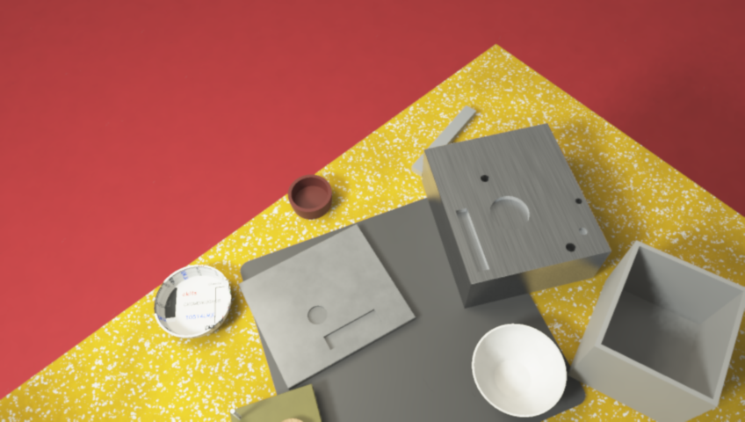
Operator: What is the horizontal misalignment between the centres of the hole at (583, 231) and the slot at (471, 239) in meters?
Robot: 0.123
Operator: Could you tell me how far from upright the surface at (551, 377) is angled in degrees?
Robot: 36
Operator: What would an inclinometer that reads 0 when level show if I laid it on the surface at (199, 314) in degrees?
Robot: 0
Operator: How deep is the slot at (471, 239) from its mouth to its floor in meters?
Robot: 0.008
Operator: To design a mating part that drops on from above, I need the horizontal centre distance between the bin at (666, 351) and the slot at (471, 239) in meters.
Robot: 0.209
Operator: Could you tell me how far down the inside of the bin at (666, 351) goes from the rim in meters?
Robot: 0.098
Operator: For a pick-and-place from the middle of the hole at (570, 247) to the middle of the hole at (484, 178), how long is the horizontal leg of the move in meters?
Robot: 0.125
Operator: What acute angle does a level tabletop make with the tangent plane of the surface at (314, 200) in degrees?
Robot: 0
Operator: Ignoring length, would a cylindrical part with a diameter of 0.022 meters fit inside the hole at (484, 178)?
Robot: no
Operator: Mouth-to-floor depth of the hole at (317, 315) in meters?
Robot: 0.003
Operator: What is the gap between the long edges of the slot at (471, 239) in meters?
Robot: 0.014
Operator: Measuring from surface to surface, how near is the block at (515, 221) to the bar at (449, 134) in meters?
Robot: 0.009
